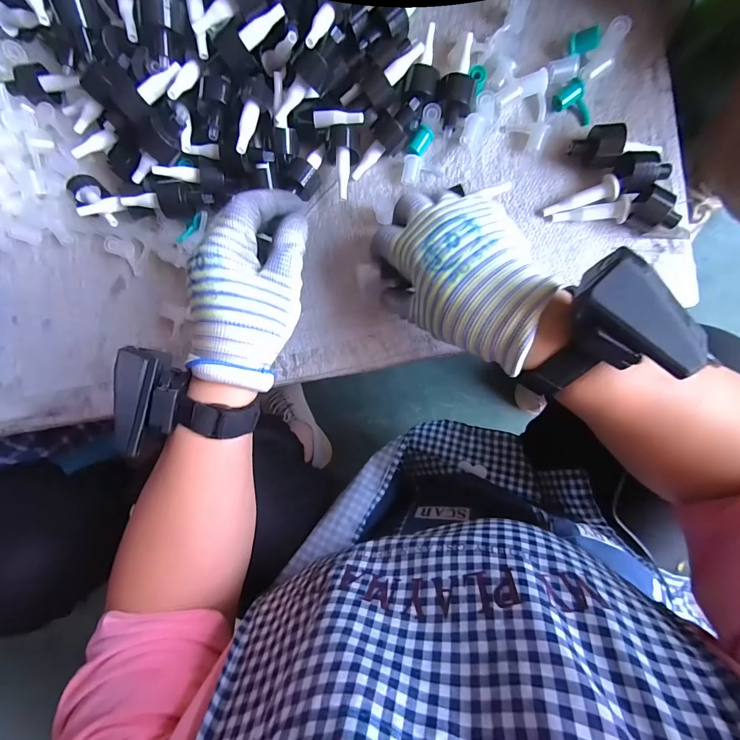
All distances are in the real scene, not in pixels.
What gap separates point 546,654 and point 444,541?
0.272ft

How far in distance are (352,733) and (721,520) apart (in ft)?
0.741

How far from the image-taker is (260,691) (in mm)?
195

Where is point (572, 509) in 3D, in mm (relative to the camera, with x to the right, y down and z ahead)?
(195, 135, 342)

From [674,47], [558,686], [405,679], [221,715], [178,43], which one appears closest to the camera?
[558,686]

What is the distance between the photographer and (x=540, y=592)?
18.7cm

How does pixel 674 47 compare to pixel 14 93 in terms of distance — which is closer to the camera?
pixel 14 93

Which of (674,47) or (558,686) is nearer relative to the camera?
(558,686)

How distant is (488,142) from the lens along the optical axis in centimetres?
31.2

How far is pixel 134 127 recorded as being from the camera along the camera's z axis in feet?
0.944

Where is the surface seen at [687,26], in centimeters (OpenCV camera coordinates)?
(54.0, -58.4, 60.4)

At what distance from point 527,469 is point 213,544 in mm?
308

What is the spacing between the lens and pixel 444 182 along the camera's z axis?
320mm

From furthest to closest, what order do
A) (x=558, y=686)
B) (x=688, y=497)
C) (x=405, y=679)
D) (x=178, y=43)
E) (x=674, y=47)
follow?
(x=674, y=47) > (x=178, y=43) > (x=688, y=497) > (x=405, y=679) > (x=558, y=686)

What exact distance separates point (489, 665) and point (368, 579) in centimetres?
8.2

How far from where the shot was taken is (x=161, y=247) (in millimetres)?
339

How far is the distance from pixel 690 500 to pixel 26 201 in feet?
1.967

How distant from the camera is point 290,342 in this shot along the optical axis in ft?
1.141

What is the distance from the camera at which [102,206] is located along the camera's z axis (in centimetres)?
31.9

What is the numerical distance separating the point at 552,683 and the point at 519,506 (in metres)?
0.214

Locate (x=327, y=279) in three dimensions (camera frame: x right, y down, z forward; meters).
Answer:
(-0.040, -0.086, 0.338)

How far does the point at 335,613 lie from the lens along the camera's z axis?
7.78 inches

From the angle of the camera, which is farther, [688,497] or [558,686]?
[688,497]
